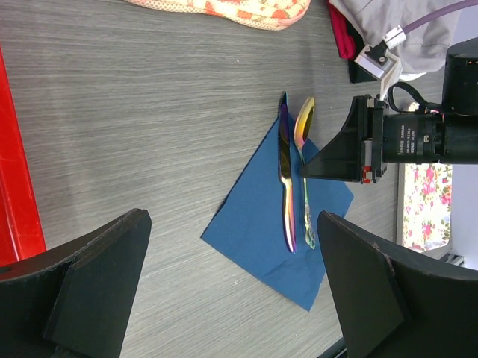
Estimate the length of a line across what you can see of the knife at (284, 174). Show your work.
Real size ≈ 20.0 cm
Endpoints: (281, 101), (289, 250)
Size in the image = sqrt((289 - 281)^2 + (250 - 101)^2) = 149 px
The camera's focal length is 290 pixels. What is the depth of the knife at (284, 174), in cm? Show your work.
Distance from the camera = focal length * real size / size in the image = 290 * 20.0 / 149 = 38.9 cm
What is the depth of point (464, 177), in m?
0.70
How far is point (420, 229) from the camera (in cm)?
61.3
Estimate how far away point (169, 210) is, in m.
0.30
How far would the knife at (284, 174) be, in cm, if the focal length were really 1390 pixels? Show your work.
Distance from the camera = focal length * real size / size in the image = 1390 * 20.0 / 149 = 186.6 cm
